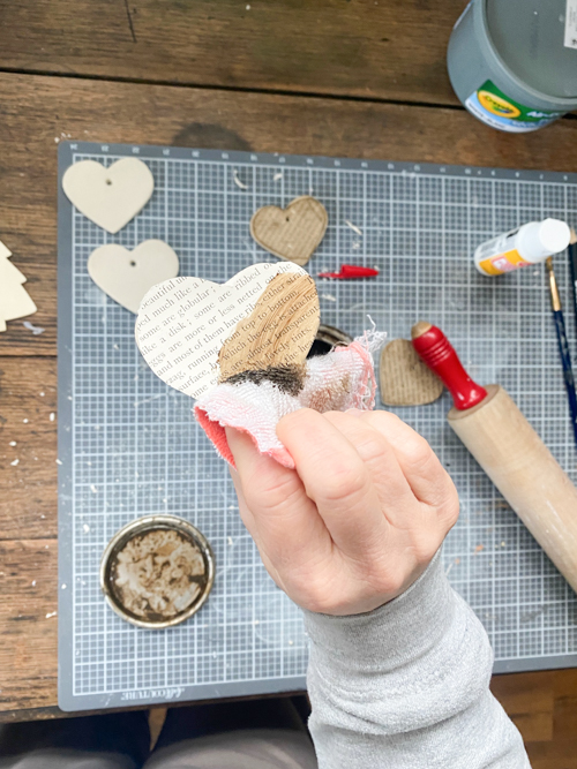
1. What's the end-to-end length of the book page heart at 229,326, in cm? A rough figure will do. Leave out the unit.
9
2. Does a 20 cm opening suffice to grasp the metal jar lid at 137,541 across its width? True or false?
true
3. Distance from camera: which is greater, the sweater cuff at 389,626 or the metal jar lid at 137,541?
metal jar lid
